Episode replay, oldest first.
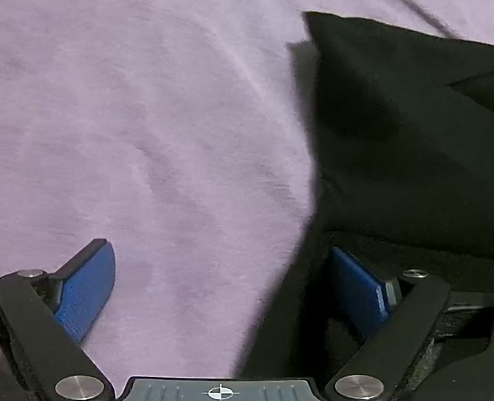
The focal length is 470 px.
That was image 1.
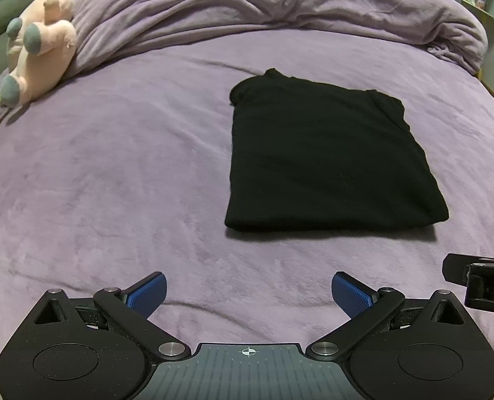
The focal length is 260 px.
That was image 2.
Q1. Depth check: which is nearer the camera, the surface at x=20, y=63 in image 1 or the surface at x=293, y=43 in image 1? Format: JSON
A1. {"result": "surface at x=20, y=63 in image 1"}

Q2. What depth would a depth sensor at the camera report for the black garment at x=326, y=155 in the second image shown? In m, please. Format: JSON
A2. {"result_m": 0.253}

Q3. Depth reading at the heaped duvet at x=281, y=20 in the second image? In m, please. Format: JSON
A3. {"result_m": 0.585}

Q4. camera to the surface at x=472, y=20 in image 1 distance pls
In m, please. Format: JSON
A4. {"result_m": 0.332}

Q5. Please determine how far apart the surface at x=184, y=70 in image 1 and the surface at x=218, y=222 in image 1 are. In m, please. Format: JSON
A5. {"result_m": 0.088}

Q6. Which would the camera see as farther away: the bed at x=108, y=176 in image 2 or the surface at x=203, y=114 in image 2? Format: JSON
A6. {"result": "surface at x=203, y=114 in image 2"}

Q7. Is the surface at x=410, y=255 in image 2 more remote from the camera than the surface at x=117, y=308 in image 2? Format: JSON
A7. {"result": true}

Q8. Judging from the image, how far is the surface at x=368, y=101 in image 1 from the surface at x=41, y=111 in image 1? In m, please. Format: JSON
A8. {"result_m": 0.149}

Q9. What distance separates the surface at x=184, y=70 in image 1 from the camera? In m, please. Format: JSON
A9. {"result_m": 0.233}

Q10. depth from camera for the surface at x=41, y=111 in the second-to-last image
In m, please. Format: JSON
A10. {"result_m": 0.199}

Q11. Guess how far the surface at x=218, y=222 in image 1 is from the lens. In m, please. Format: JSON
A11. {"result_m": 0.191}

